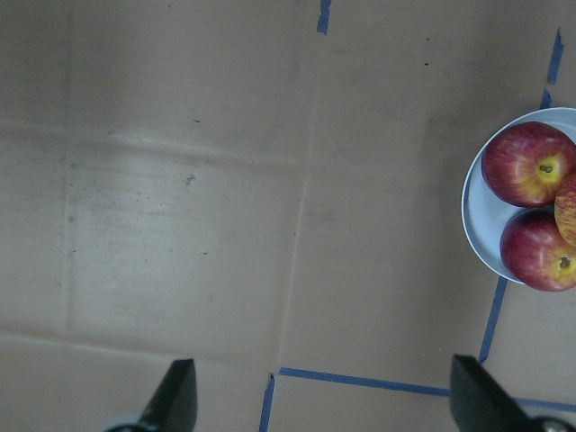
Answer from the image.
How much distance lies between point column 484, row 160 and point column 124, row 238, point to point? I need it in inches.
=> Roughly 15.0 in in a straight line.
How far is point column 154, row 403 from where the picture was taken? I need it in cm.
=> 11.5 cm from the camera.
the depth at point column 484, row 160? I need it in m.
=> Roughly 0.404 m.
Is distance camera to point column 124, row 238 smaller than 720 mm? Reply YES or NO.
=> YES
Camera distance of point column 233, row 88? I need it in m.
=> Depth: 0.425 m.
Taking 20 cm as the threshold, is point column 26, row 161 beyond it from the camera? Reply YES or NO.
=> YES
